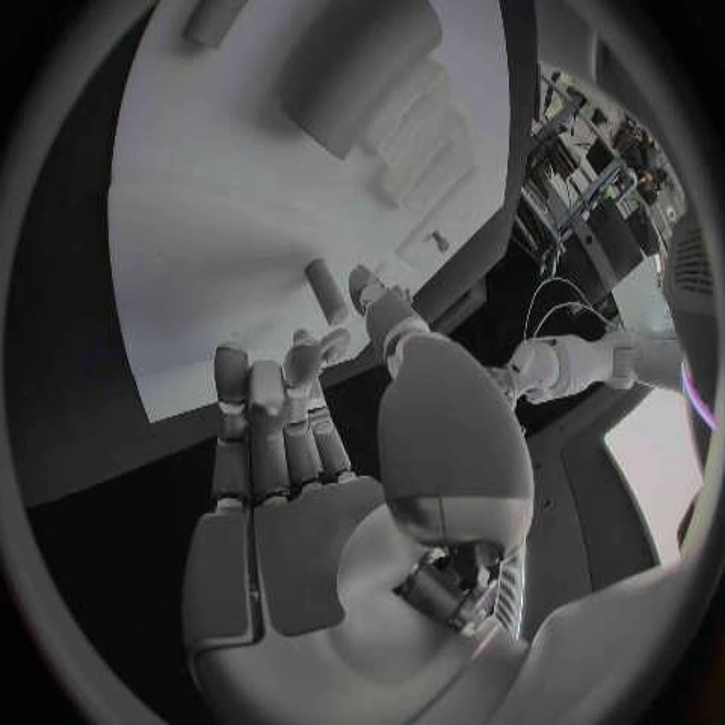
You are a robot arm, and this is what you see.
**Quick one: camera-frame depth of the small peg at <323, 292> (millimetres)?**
Somewhere near 127 millimetres.

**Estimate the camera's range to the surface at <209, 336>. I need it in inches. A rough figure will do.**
It's 5 inches away.

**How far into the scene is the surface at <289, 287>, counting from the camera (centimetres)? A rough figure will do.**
It's 15 centimetres away.

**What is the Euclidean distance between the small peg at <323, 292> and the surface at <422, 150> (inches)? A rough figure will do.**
roughly 4 inches

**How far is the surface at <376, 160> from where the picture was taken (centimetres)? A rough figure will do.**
10 centimetres from the camera.

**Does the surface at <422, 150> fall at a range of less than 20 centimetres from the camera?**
Yep

